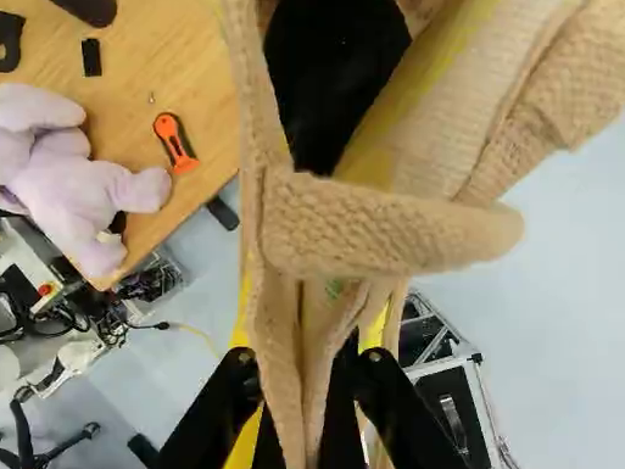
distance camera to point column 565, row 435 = 1.328 metres
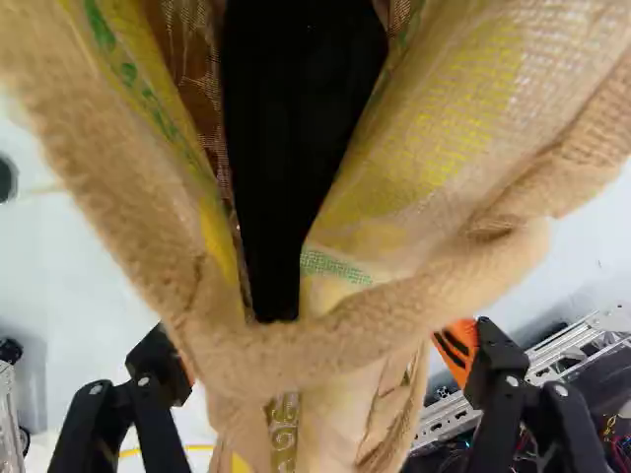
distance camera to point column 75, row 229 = 0.323 metres
